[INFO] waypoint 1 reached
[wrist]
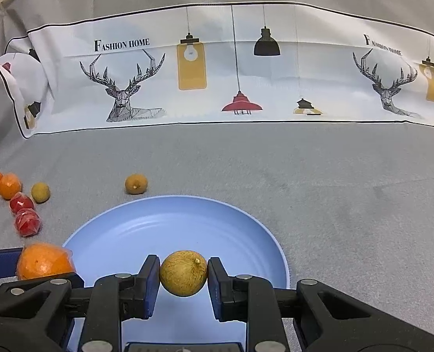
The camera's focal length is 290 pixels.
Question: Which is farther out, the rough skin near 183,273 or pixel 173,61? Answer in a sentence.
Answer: Of the pair the rough skin near 183,273 and pixel 173,61, the one farther out is pixel 173,61.

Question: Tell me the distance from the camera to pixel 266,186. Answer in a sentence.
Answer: Pixel 266,186 has a depth from the camera of 0.363 m.

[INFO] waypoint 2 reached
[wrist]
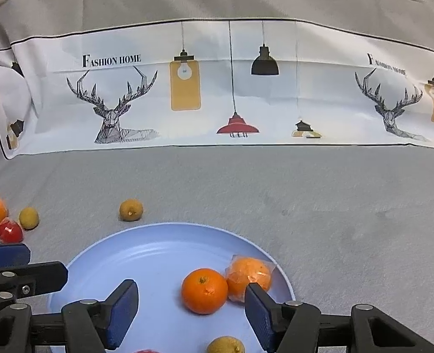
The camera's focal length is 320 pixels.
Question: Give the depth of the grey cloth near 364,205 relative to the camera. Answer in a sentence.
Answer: From where the picture was taken, the grey cloth near 364,205 is about 0.396 m away.

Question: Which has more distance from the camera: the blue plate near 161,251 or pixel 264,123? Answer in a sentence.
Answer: Between pixel 264,123 and the blue plate near 161,251, the greater distance from the camera belongs to pixel 264,123.

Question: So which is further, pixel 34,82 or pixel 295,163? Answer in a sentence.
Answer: Given pixel 34,82 and pixel 295,163, the farther one from the lens is pixel 34,82.

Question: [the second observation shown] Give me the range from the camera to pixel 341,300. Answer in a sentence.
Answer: The picture puts pixel 341,300 at a depth of 0.254 m.

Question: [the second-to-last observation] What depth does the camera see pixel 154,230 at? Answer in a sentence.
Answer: The estimated depth of pixel 154,230 from the camera is 0.291 m.

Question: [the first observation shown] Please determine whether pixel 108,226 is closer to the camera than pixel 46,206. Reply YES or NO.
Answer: YES.

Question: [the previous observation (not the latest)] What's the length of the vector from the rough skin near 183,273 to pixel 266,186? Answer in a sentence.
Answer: Measured in 3D, the distance from the rough skin near 183,273 to pixel 266,186 is 0.251 m.

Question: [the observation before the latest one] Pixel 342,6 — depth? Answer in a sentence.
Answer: From the lens, pixel 342,6 is about 0.555 m away.

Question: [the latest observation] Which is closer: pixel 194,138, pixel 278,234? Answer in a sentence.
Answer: Looking at pixel 194,138 and pixel 278,234, the camera sits closer to pixel 278,234.

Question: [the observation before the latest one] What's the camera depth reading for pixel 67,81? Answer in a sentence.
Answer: Pixel 67,81 has a depth from the camera of 0.592 m.

